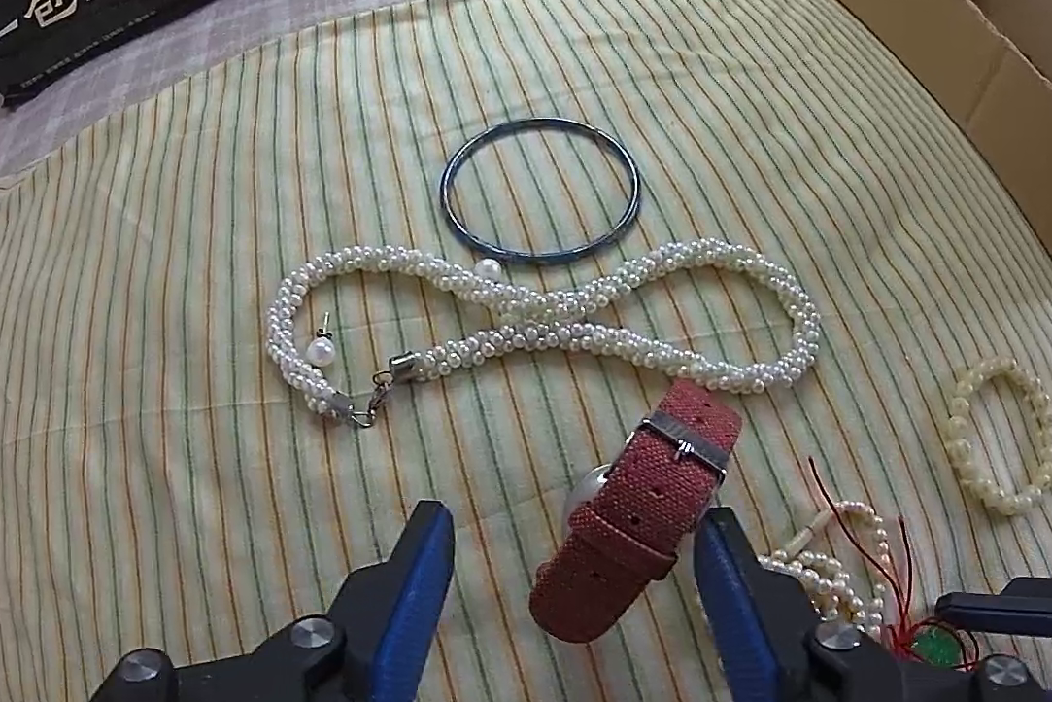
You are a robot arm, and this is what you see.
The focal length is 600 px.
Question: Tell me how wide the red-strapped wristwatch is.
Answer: Measured across, the red-strapped wristwatch comes to 1.8 centimetres.

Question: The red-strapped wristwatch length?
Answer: From one end to the other, the red-strapped wristwatch is roughly 6.1 centimetres.

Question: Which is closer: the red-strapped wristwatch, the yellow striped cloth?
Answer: Comparing how far the red-strapped wristwatch and the yellow striped cloth are from the camera, the nearer is the red-strapped wristwatch.

